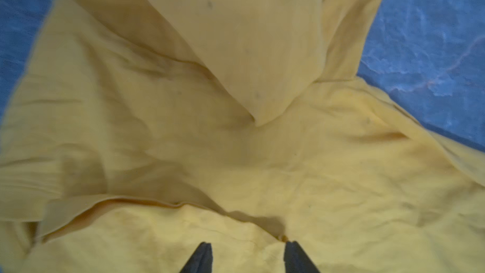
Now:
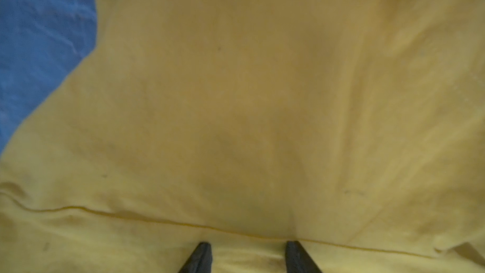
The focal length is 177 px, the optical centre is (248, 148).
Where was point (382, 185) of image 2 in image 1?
out of view
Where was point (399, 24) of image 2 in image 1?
[112, 239]
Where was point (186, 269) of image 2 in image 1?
on the gripper
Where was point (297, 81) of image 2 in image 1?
out of view
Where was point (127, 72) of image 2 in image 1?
out of view
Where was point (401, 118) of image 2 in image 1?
out of view
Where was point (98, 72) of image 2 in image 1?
out of view
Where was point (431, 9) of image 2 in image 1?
[124, 230]
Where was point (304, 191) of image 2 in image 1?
out of view
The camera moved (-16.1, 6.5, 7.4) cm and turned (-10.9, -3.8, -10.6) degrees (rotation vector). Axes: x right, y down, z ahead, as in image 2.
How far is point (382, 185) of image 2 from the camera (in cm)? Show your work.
Match in image 1: out of view, so can't triangulate
Depth by eye: about 8.5 cm
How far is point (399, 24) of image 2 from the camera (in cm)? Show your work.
Match in image 1: (112, 239)
Lens distortion: small, but non-square pixels can throw off triangulation
Depth by eye: about 7.2 cm
